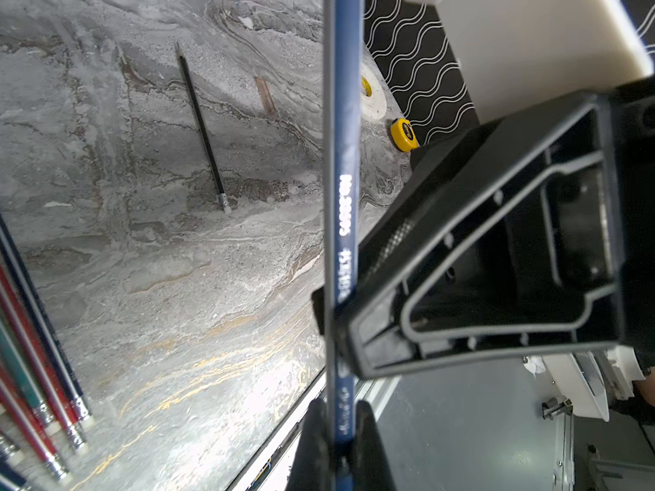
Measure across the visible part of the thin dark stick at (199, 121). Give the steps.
Real size ≈ 18.4 cm
Edge pixels: (176, 44), (227, 213)
Size in the image = √((227 - 176)² + (213 - 44)²) = 177 px
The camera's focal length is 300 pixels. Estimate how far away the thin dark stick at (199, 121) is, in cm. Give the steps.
Depth = focal length × real size / size in the image = 300 × 18.4 / 177 = 31.2 cm
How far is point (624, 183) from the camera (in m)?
0.080
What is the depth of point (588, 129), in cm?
7.6
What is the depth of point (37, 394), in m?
0.183
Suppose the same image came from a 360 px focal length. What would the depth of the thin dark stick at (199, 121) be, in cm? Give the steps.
Depth = focal length × real size / size in the image = 360 × 18.4 / 177 = 37.4 cm
